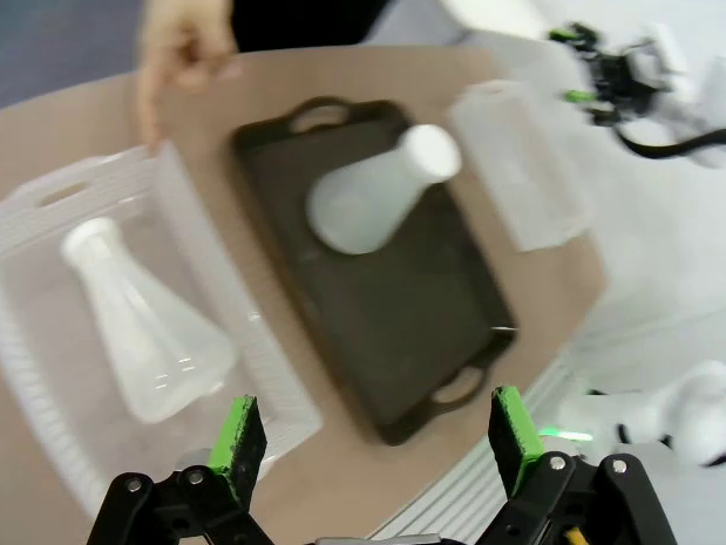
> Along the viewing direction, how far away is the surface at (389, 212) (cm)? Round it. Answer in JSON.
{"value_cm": 42}
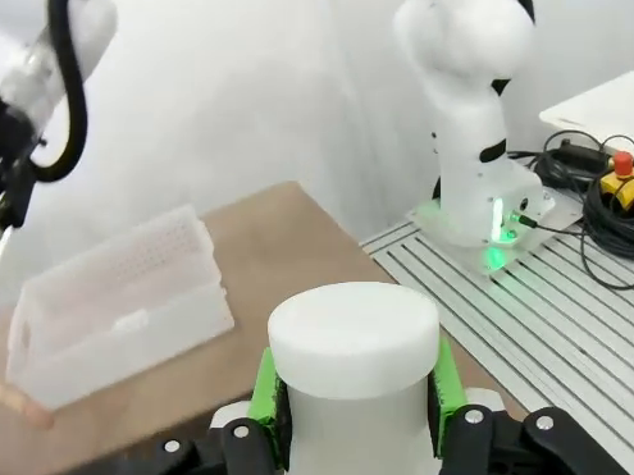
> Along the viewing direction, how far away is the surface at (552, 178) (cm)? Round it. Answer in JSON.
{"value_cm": 93}
